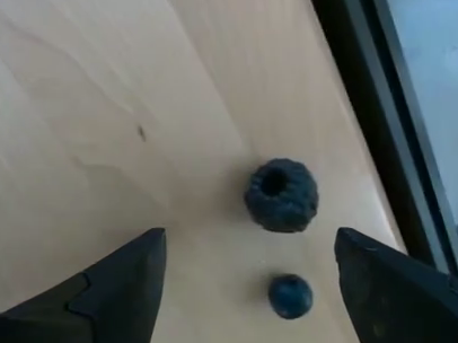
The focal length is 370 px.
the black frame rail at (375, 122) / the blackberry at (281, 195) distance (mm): 59
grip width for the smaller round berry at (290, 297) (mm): 15
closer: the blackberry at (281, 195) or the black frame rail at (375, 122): blackberry
